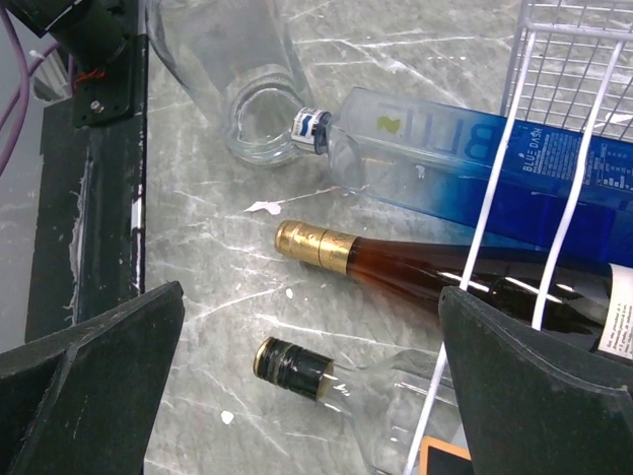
Input: A curtain is lowered over the photo from its top edge. Which of the gold cap at column 312, row 244 or the bottle at column 375, row 393 gets covered first?
Output: the gold cap
Input: Viewed upside down, would the bottle at column 375, row 393 look higher in the photo than the gold cap at column 312, row 244?
Output: yes
